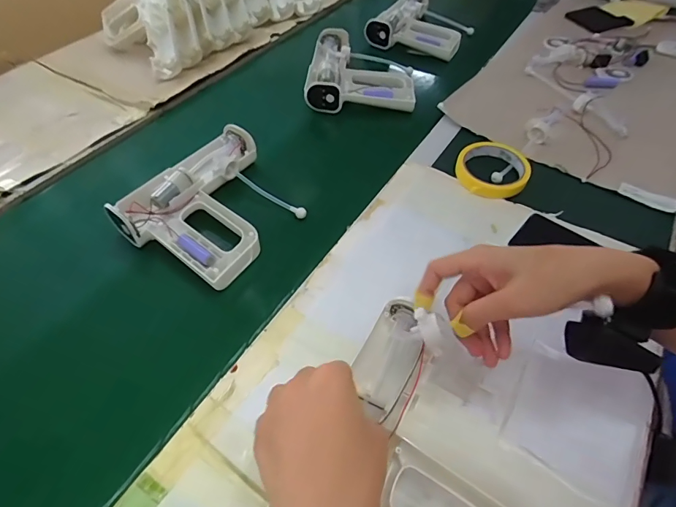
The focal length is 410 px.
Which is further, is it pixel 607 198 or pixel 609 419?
pixel 607 198

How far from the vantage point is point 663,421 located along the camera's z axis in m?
0.366

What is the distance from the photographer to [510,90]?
2.281ft

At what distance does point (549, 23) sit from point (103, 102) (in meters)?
0.864

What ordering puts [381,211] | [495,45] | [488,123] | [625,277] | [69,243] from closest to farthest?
[625,277]
[381,211]
[488,123]
[69,243]
[495,45]

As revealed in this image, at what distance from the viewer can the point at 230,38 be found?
82.8cm

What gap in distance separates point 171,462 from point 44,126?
2.071ft

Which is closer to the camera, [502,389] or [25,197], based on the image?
[502,389]

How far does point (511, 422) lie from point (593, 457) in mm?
69

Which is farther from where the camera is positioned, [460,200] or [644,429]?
[460,200]

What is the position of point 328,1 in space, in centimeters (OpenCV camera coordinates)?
(-2.2, -59.6, 97.6)

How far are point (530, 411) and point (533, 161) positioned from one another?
1.174ft

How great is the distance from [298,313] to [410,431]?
155 millimetres

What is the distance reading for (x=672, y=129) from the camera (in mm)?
627

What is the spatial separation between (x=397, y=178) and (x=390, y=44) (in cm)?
42.3

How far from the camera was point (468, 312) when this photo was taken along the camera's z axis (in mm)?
318

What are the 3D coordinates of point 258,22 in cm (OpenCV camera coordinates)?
(-17.5, -50.9, 91.1)

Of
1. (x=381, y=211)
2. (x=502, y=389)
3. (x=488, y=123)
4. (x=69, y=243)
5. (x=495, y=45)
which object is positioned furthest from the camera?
(x=495, y=45)

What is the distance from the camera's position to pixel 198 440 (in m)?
0.347

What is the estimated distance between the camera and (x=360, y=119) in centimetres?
70.8

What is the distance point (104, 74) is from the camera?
773 mm

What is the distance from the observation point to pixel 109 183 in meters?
0.704

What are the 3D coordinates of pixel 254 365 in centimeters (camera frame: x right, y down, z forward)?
(-7.8, 10.6, 38.9)
